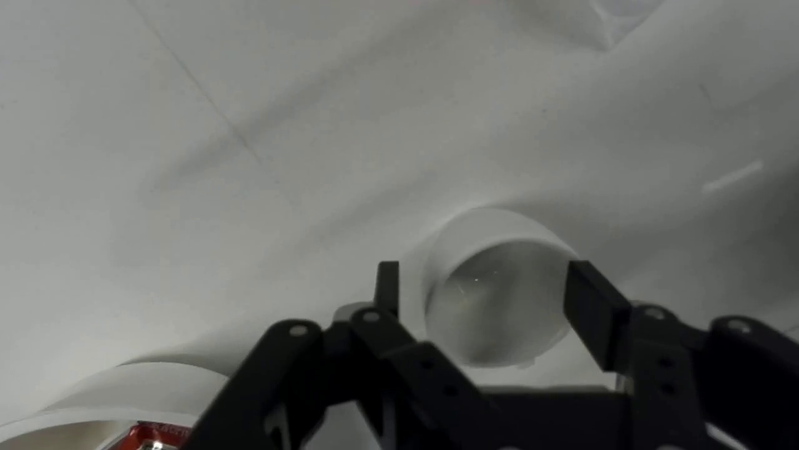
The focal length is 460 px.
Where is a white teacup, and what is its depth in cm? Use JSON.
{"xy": [499, 291], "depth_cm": 21.6}
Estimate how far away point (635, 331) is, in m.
0.11
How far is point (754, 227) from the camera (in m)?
0.23
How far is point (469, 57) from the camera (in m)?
0.17
